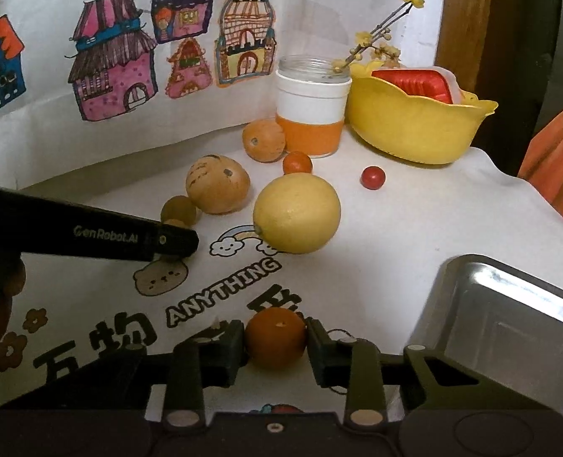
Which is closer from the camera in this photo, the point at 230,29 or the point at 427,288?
the point at 427,288

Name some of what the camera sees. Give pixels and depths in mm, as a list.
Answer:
- metal tray (523, 311): 185 mm

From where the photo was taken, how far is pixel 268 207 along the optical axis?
20.5cm

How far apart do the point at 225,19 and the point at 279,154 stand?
157 millimetres

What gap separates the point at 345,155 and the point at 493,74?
373 millimetres

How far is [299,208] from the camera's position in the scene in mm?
200

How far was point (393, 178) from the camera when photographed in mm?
335

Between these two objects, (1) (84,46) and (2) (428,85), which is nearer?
(1) (84,46)

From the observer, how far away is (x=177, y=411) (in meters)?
0.054

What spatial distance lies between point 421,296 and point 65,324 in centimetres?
24.4

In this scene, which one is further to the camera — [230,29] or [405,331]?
[230,29]

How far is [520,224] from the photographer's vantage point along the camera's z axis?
11.39 inches

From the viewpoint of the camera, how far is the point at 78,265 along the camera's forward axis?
202mm

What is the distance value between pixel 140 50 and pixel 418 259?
0.955 ft

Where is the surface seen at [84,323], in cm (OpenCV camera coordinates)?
(-12.5, 5.8, 16.5)

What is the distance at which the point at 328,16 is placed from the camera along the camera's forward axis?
0.335 meters

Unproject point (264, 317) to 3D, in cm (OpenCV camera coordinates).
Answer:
(-0.8, 4.0, 13.8)

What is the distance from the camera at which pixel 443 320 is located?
17.9 centimetres
